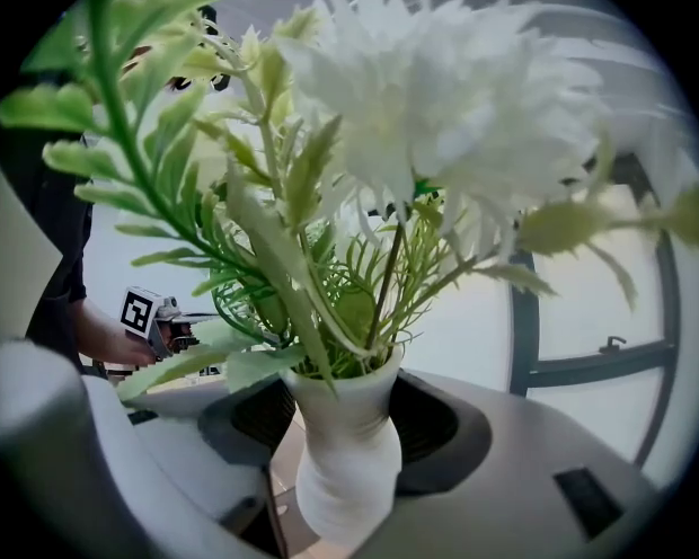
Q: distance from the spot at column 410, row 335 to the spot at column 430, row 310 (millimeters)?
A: ~151 mm
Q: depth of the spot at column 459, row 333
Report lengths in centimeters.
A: ~65.9 cm
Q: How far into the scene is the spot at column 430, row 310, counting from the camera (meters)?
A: ~0.749 m
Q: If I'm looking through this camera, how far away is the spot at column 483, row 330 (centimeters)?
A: ~59.9 cm
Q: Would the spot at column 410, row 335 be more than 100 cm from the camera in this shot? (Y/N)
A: N
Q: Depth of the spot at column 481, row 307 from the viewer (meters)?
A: ~0.617 m
